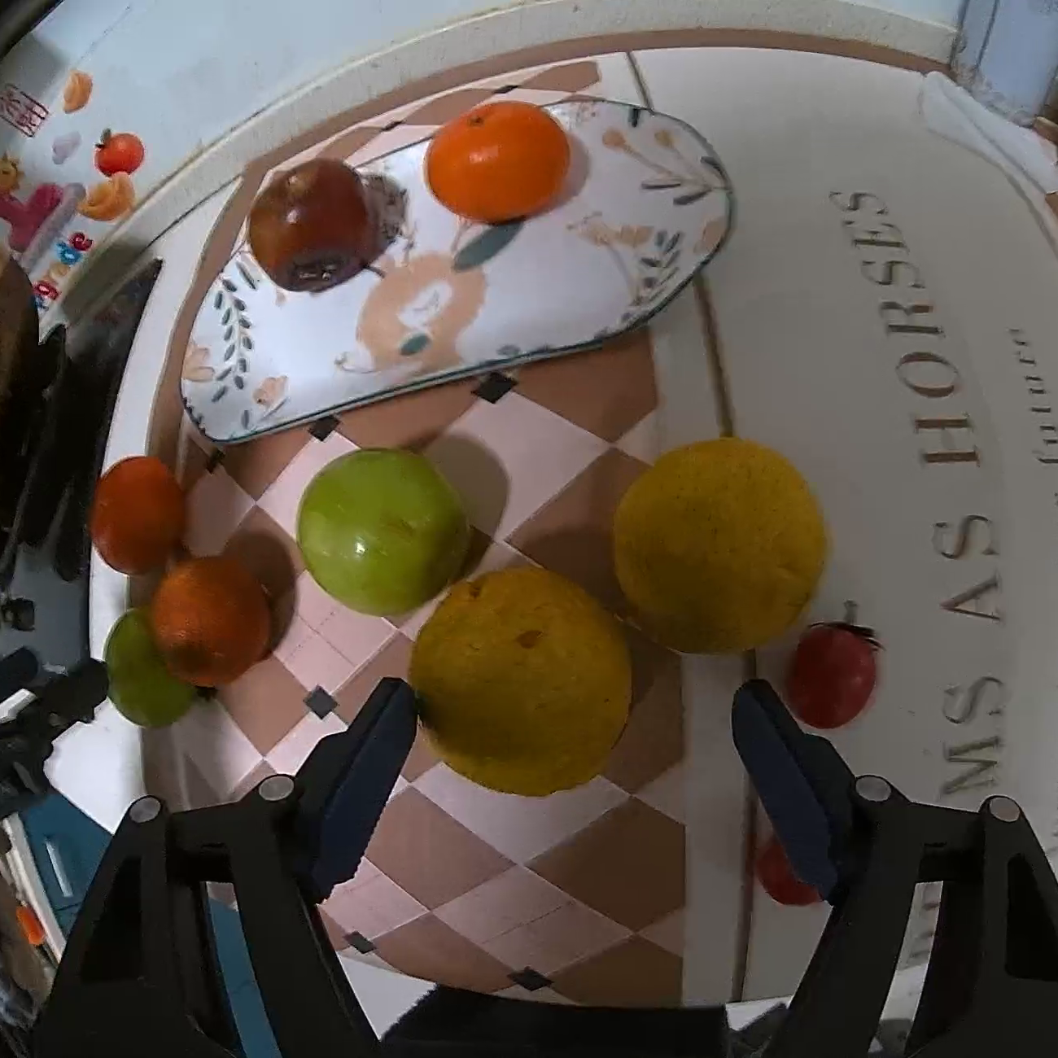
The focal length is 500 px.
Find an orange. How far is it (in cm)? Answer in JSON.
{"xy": [496, 163], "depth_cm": 14.8}
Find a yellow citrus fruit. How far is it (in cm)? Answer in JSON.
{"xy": [719, 538], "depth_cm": 11.2}
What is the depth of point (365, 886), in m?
0.169
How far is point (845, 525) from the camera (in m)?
0.152
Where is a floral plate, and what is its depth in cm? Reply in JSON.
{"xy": [456, 299], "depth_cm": 18.5}
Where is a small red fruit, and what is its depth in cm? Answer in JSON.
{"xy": [831, 677], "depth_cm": 12.6}
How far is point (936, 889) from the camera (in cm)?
12.2
